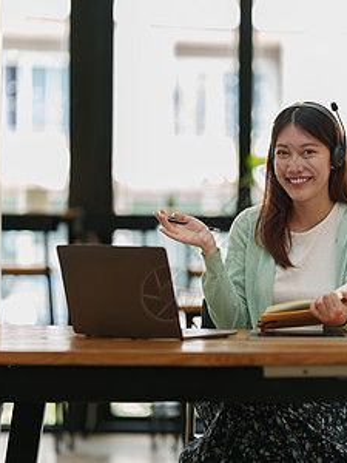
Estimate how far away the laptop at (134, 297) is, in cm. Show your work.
Edges: (73, 331), (235, 331)
Physical size ≈ 28.6 cm
Size in the image = 235 - 73 = 162 px
Focal length ≈ 1570 px
Distance from the camera = focal length · physical size / size in the image = 1570 · 28.6 / 162 = 277.2 cm
